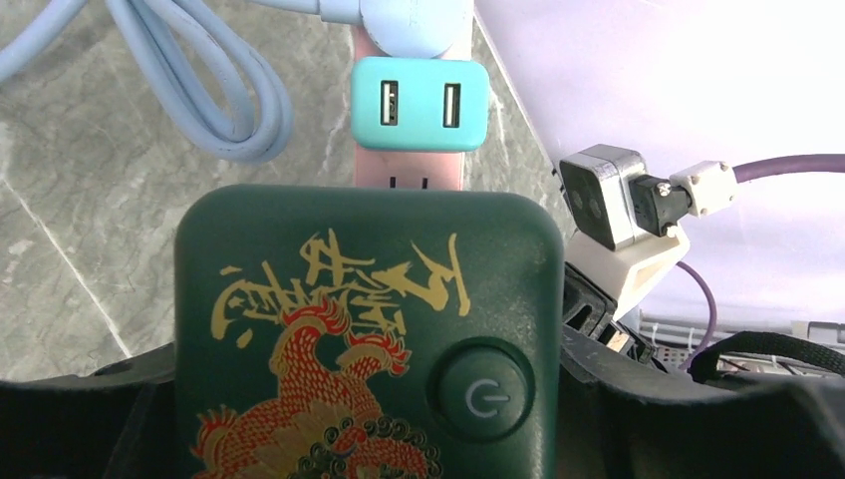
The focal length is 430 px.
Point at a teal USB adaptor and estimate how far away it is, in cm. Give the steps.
Location: (421, 97)
Edges: (351, 102), (487, 107)
Apparent span = √((487 − 351)² + (107 − 102)²) = 136 px
Actual span ≈ 4.0 cm
Depth = focal length × actual span / apparent span = 430 × 4.0 / 136 = 12.6 cm
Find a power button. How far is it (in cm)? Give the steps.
Location: (482, 388)
Edges: (451, 361), (515, 425)
Apparent span = √((515 − 451)² + (425 − 361)²) = 91 px
Actual span ≈ 1.4 cm
Depth = focal length × actual span / apparent span = 430 × 1.4 / 91 = 6.6 cm
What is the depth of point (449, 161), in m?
0.13
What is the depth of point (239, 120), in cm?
18.9
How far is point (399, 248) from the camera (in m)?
0.07
